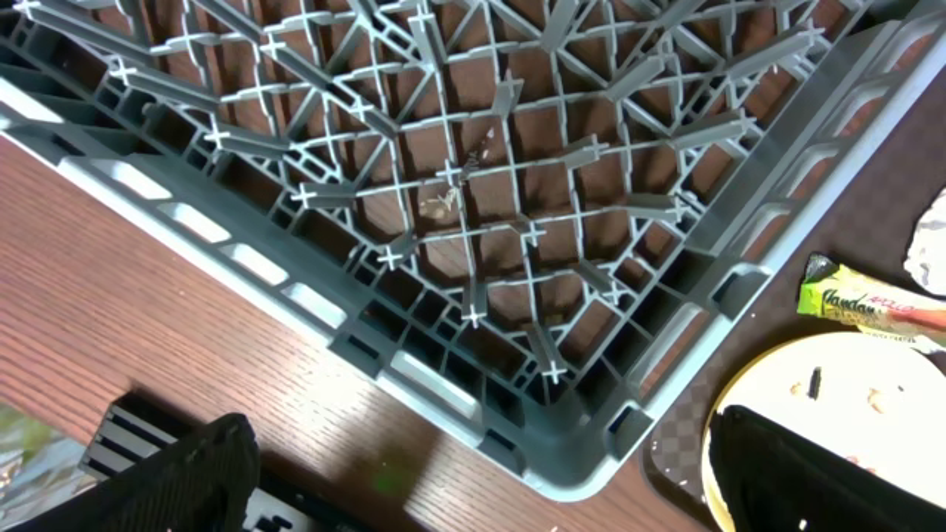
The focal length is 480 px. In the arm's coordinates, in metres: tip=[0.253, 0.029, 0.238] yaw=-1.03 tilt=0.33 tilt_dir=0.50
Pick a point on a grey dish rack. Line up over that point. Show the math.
Grey dish rack: at (252, 197)
Going straight down, the gripper lands at: (470, 273)
Offset right in the image ≈ -0.150 m
Offset up in the image ≈ 0.050 m
Image right, in the arm's axes = (cos(yaw), sin(yaw)) = (cos(-1.03), sin(-1.03)) = (0.515, -0.857)
Image up, in the arm's axes = (-sin(yaw), cos(yaw)) = (0.857, 0.515)
Move = offset right × image right + offset up × image up = -0.150 × (0.515, -0.857) + 0.050 × (0.857, 0.515) = (-0.034, 0.154) m
Target = tip + move = (0.253, 0.029) + (-0.034, 0.154) = (0.219, 0.183) m
Length of the move = √((-0.034)² + 0.154²) = 0.158 m
Lined up already (within 0.02 m)? 0.158 ≥ 0.02, so no
